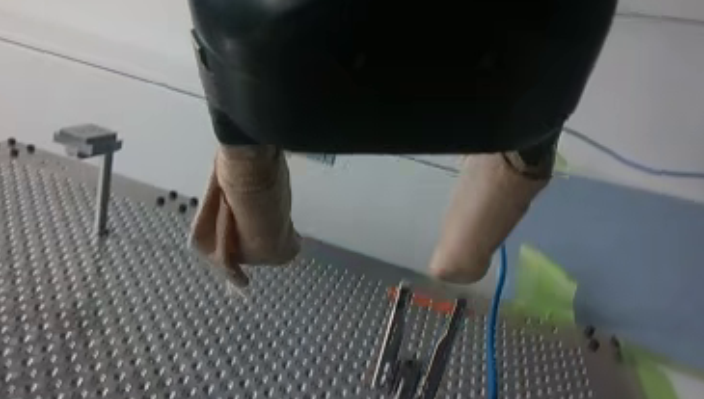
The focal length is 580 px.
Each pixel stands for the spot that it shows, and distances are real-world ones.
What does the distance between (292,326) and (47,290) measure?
0.214 m

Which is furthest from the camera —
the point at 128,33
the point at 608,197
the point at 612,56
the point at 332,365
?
the point at 128,33

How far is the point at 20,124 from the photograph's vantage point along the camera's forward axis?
128.6 centimetres

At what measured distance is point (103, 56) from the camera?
4.163ft

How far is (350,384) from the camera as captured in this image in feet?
1.578

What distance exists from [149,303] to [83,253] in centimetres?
10.3

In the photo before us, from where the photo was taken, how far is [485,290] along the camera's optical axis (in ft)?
2.401

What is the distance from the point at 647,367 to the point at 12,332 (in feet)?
2.059

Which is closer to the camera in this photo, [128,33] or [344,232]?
[344,232]

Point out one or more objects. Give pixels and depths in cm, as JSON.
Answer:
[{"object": "clip post", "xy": [392, 336], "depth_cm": 29.6}]

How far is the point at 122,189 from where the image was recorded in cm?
72.6

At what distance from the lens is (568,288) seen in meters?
0.731

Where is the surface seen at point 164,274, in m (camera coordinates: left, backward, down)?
(0.183, -0.567, 0.073)

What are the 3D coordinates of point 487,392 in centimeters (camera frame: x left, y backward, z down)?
(-12.0, -52.4, 17.2)

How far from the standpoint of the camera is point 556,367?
603mm

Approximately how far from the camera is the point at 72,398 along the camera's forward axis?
1.280 ft

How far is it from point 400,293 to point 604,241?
0.733 meters

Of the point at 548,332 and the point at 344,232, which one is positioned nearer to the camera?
the point at 548,332
